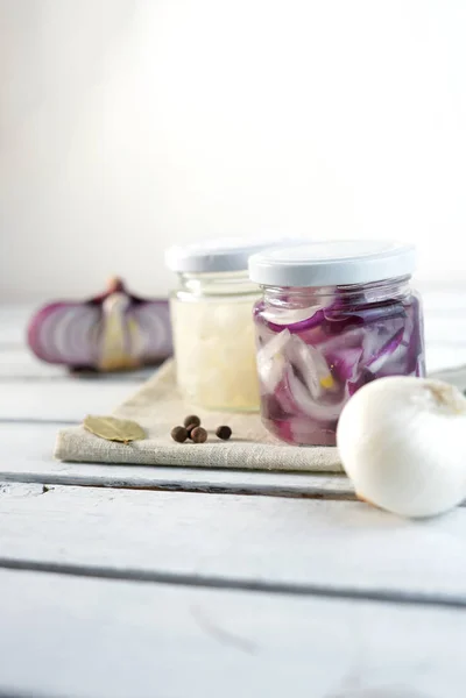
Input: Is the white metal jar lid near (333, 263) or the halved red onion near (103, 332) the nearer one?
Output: white metal jar lid
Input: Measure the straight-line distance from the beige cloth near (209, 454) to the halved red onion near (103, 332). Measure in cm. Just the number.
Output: 21
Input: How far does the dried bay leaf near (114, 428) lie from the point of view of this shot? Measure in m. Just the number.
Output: 0.58
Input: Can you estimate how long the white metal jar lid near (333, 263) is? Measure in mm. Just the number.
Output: 67
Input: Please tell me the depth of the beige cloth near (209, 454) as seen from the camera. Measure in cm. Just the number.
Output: 55
